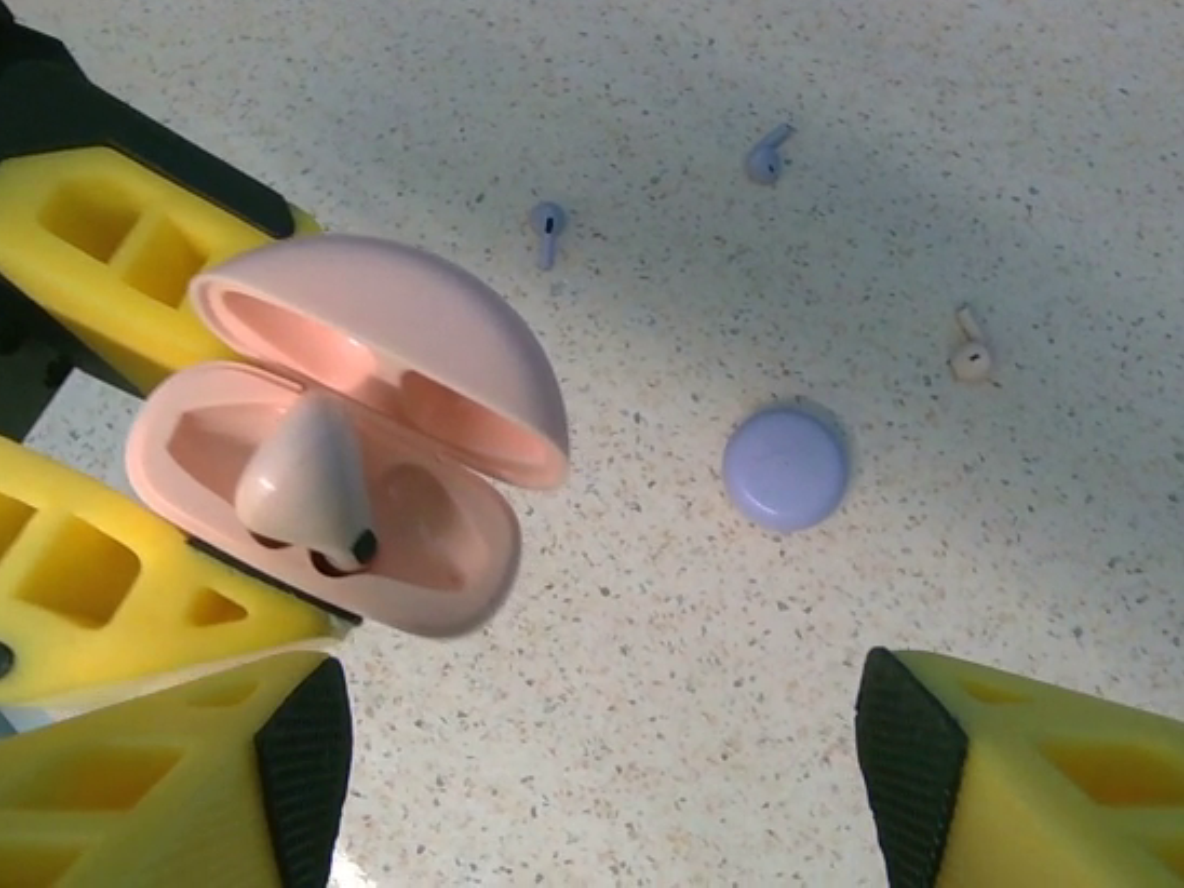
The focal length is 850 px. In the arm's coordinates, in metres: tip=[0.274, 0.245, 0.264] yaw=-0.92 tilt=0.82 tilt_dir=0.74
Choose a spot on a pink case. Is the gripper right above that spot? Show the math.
Pink case: at (437, 564)
Spot straight below the gripper: (669, 695)
Gap right in the picture ≈ -0.019 m
Gap up in the picture ≈ 0.015 m
Picture right, in the arm's axes = (cos(yaw), sin(yaw)) = (cos(-0.92), sin(-0.92)) = (0.606, -0.796)
Picture up, in the arm's axes = (-sin(yaw), cos(yaw)) = (0.796, 0.606)
Move = gap right × picture right + gap up × picture up = -0.019 × (0.606, -0.796) + 0.015 × (0.796, 0.606) = (0.000, 0.024) m
Target = tip + move = (0.274, 0.245) + (0.000, 0.024) = (0.274, 0.269) m
Length of the move = √(0.000² + 0.024²) = 0.024 m
Lined up (within 0.02 m)? 0.024 ≥ 0.02, so no
